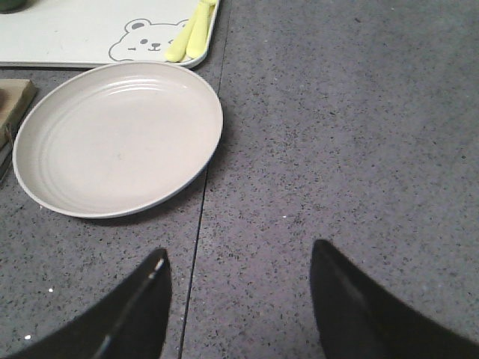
Operator: How far sideways must you move the gripper to be aligned with the plate at x=115, y=141 (inches)?
Robot: 4.9 inches left
Operator: How much does the wrist need to advance for the fingertips to be even with the plate at x=115, y=141 (inches)?
Robot: about 10.4 inches
